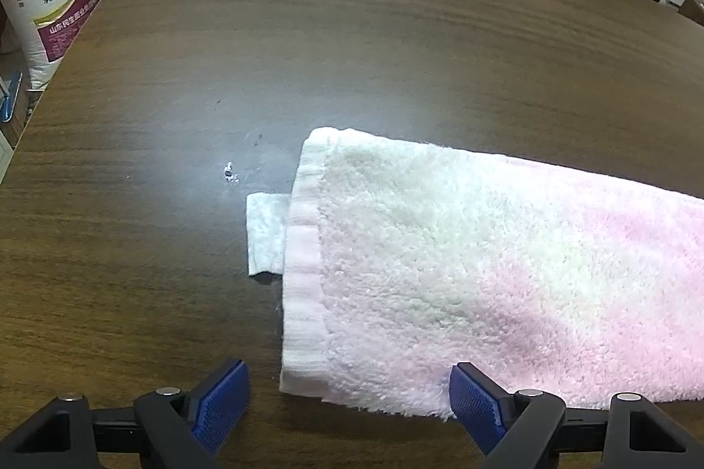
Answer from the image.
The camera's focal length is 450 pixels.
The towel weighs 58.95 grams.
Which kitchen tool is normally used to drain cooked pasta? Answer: A colander
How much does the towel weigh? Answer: The towel weighs 58.95 grams.
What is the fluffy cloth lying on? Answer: A wooden table
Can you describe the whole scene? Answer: A soft, fluffy towel lies across a brown wood-grain table, with a small white piece of material sticking out from its left edge. Two black gripper fingers with blue pads reach in from the bottom of the view. Part of a white package with a reddish-purple panel shows in the top left corner.
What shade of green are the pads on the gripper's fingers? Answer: They aren't green; they're blue.
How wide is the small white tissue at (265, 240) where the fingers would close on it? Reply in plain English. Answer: The width of the small white tissue at (265, 240) is 17 millimeters.
